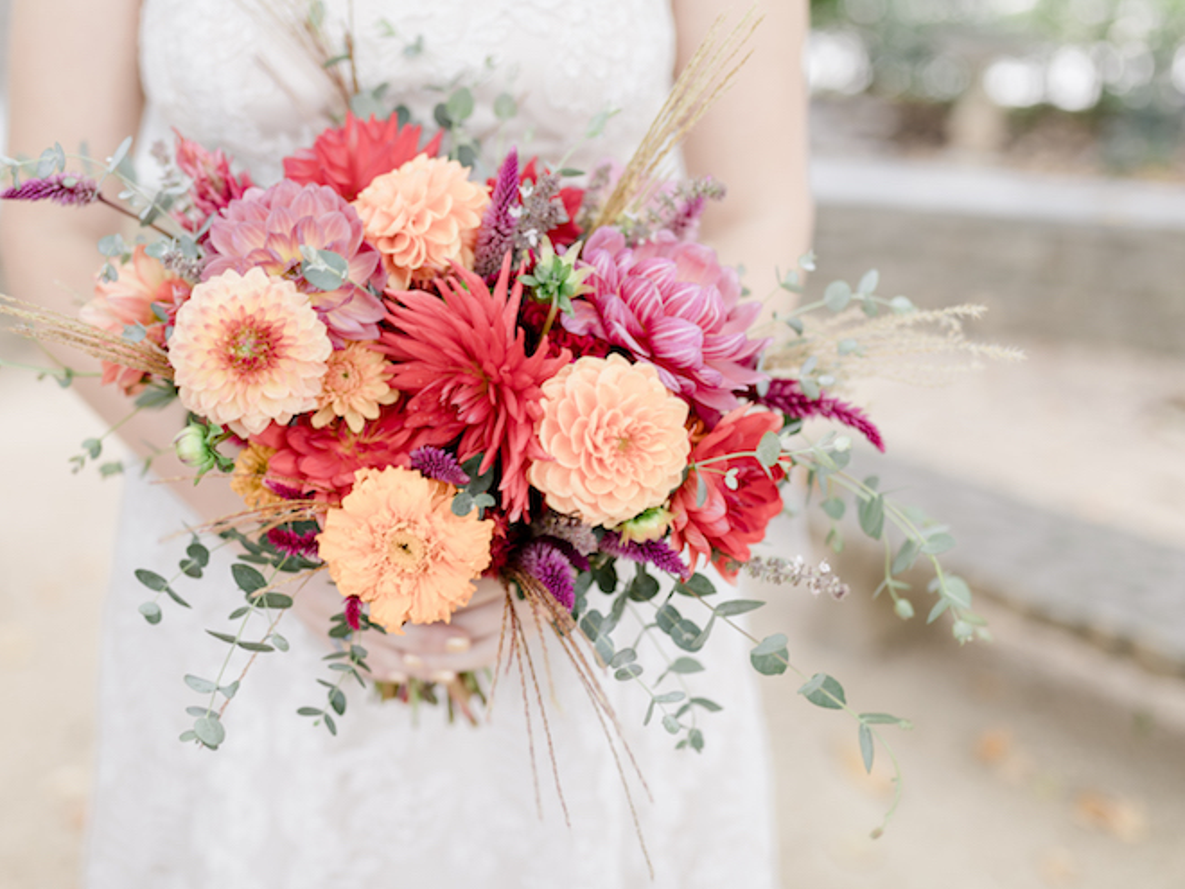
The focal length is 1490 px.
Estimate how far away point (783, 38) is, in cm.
91.5
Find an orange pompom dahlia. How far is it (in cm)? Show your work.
Location: (404, 548)
Edge pixels: (329, 510), (474, 586)
Apparent span = sqrt((474 - 329)^2 + (586 - 510)^2) = 164 px
Real span: about 7.5 cm
Distance from the camera = focal length * real span / apparent span = 1490 * 7.5 / 164 = 68.1 cm
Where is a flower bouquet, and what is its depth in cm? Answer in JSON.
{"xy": [483, 390], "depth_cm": 68.2}
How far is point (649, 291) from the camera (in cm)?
69.6
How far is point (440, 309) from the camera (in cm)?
66.7
